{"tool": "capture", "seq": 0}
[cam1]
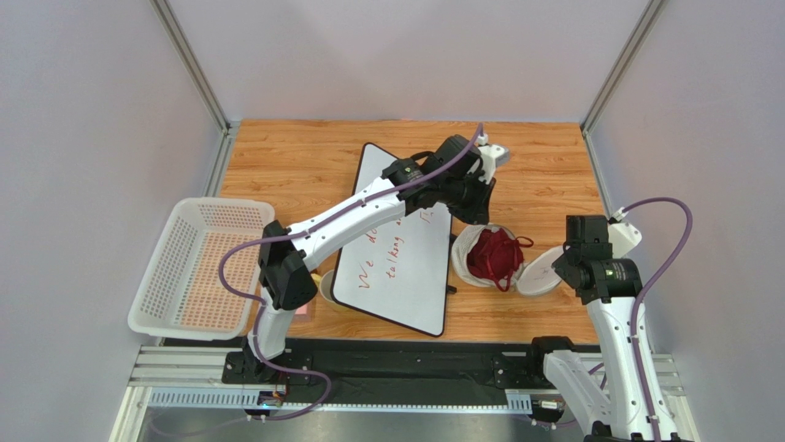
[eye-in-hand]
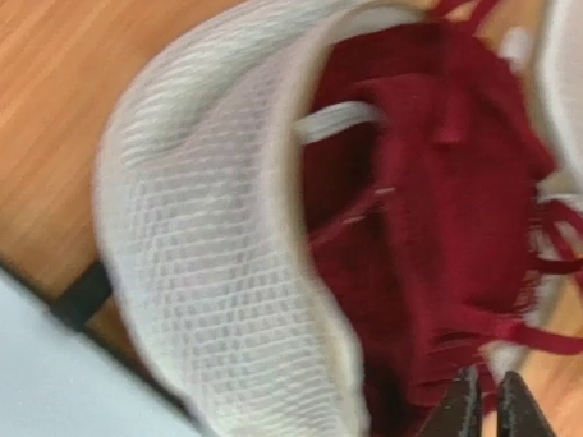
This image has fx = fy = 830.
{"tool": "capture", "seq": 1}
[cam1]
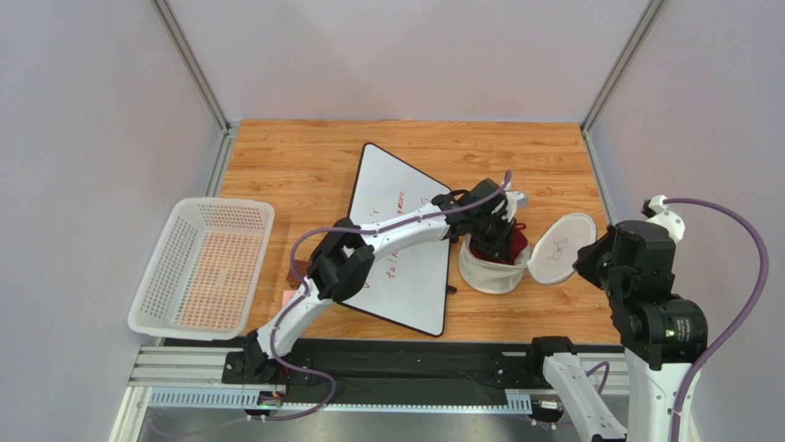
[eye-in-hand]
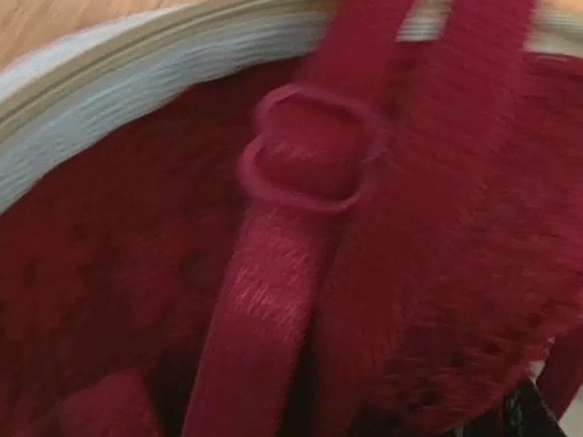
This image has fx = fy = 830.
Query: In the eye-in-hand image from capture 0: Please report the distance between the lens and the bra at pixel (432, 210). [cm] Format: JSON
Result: {"estimate_cm": 24.1}
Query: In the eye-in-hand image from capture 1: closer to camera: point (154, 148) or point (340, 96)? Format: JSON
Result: {"estimate": "point (340, 96)"}
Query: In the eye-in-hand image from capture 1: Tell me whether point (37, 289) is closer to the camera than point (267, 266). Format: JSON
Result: {"estimate": false}
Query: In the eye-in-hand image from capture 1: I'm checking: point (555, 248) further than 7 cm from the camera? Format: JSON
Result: {"estimate": true}
